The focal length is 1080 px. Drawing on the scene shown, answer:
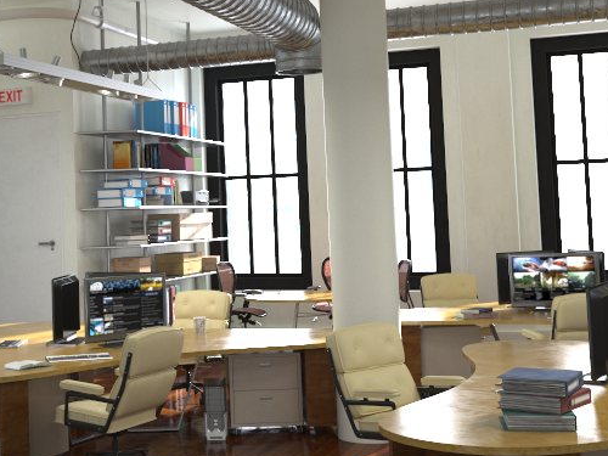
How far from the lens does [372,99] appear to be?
840 cm

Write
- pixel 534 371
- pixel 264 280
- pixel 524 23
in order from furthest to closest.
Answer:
1. pixel 264 280
2. pixel 524 23
3. pixel 534 371

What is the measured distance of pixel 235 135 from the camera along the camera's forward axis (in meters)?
21.4

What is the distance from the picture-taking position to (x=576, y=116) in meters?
21.7

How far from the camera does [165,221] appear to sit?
44.0 ft

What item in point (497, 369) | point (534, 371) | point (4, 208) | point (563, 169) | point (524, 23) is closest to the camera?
point (534, 371)

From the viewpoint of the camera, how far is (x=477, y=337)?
10.4m

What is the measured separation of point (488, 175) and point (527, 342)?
6.33 metres

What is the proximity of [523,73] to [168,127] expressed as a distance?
4.73m

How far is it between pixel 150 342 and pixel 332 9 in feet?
10.1

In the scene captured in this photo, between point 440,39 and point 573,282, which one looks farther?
point 440,39

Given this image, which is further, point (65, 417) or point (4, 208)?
point (4, 208)

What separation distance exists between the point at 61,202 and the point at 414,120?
10730 mm

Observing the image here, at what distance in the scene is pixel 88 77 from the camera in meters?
8.75

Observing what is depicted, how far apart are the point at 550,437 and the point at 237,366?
4.06m

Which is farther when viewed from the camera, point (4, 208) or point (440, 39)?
point (440, 39)

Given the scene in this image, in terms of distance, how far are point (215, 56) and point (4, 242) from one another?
3.38m

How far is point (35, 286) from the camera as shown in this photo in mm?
12474

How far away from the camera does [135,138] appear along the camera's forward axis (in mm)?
13266

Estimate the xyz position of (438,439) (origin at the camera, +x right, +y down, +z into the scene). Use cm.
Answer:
(58, 92, 495)

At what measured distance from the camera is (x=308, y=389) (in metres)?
8.67

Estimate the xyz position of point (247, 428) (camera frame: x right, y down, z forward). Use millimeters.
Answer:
(-479, 1641, 9028)

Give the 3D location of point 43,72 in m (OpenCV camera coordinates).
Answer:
(-1.99, -1.18, 8.01)
